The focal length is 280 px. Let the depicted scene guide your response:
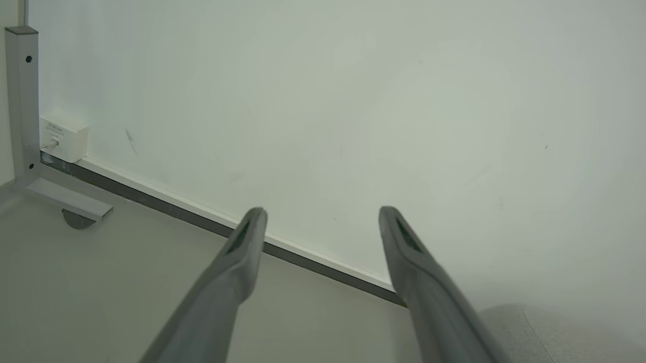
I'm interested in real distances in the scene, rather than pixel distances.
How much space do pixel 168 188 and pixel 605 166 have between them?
1.067 metres

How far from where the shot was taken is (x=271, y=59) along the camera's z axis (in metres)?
0.564

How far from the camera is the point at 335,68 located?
1.864ft

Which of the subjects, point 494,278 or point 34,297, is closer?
point 34,297

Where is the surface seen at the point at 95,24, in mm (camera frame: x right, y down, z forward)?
(-459, -318, 541)

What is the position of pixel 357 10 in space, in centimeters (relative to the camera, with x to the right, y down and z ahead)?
(6.4, -31.6, 52.1)

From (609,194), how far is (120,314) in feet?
3.716

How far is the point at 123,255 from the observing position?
0.597 m

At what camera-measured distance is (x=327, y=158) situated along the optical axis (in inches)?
25.89

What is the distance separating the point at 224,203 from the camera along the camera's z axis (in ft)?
2.380

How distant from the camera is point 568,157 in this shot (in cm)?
63.3

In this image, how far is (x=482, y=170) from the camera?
2.157 feet

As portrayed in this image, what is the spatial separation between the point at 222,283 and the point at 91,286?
0.642m

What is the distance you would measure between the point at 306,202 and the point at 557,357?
573 millimetres

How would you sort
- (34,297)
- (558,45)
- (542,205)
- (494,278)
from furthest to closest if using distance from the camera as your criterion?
(494,278) > (542,205) > (558,45) > (34,297)

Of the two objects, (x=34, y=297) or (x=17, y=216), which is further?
(x=17, y=216)

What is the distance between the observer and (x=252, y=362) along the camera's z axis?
541 millimetres

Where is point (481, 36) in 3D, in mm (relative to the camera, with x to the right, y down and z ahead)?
(300, -275, 533)

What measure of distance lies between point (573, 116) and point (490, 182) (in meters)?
0.211

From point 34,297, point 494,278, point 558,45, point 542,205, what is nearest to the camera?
point 34,297

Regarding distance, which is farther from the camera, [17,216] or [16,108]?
[17,216]

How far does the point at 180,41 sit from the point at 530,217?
0.913 m

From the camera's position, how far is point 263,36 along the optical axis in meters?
0.546
